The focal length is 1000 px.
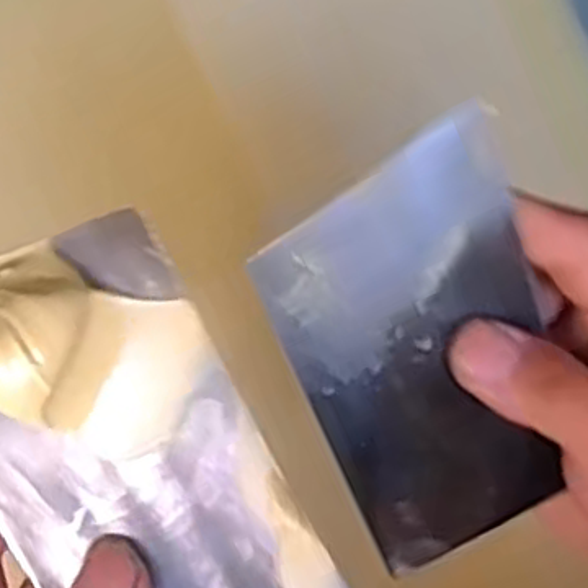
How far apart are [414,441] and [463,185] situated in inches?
3.09

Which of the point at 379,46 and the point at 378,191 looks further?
the point at 379,46

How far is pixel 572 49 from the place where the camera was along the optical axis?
1.768 feet

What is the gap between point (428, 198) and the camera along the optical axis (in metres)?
0.275

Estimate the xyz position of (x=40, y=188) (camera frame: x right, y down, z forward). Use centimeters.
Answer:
(-12.0, -5.0, 47.6)

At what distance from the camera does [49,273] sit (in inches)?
9.48

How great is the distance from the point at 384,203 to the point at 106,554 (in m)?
0.118

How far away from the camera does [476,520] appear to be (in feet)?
1.058

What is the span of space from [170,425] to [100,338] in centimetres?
2.9

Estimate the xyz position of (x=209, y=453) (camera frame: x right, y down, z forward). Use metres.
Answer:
(-0.021, 0.040, 0.247)

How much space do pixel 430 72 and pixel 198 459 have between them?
1.060ft

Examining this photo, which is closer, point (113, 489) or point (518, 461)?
point (113, 489)

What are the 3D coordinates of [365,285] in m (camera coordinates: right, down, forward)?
(0.019, -0.002, 0.279)

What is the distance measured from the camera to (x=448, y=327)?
290 millimetres

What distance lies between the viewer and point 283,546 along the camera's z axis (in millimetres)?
246

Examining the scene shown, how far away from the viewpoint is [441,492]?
0.315 m

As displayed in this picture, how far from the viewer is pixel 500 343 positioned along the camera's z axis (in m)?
0.287

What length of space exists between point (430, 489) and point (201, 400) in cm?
10.1

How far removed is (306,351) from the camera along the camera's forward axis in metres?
0.282

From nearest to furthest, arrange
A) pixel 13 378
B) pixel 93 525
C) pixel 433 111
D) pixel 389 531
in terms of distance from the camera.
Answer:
pixel 13 378, pixel 93 525, pixel 389 531, pixel 433 111

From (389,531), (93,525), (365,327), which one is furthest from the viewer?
(389,531)

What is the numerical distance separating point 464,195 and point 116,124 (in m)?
0.252

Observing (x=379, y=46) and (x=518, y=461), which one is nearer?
(x=518, y=461)
